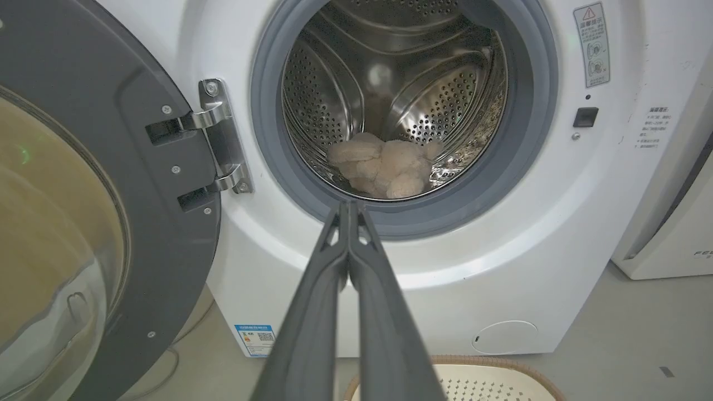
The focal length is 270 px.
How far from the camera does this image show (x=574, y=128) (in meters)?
0.302

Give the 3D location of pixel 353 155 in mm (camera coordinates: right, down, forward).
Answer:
(4, -76, 545)

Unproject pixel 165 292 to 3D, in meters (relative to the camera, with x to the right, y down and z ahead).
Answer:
(-0.204, 0.109, 0.297)

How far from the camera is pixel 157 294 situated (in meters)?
0.291

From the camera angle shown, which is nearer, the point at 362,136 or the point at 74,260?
the point at 74,260

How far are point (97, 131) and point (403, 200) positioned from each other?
1.260 feet

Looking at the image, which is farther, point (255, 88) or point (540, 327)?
point (540, 327)

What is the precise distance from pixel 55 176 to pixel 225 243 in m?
0.219

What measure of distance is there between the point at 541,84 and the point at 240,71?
317 mm

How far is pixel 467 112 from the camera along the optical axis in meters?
0.680

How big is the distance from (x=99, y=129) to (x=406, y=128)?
610 mm

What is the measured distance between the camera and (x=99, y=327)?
7.93 inches

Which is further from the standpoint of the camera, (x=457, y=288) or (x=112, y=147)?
(x=457, y=288)

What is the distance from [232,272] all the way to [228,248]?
49mm

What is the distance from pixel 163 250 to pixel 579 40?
0.471m

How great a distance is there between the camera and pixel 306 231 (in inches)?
15.59

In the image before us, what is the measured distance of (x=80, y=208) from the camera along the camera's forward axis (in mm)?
199

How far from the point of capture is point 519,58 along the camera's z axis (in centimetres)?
29.3

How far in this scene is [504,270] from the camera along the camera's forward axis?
0.391 m

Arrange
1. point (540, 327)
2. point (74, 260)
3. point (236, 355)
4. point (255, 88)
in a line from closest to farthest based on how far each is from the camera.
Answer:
point (74, 260) < point (255, 88) < point (540, 327) < point (236, 355)

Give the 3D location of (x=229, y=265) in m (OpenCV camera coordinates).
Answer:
(-0.182, 0.107, 0.407)

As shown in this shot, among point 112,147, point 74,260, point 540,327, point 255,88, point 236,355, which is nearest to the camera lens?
point 74,260

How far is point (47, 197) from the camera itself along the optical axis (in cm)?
17.3
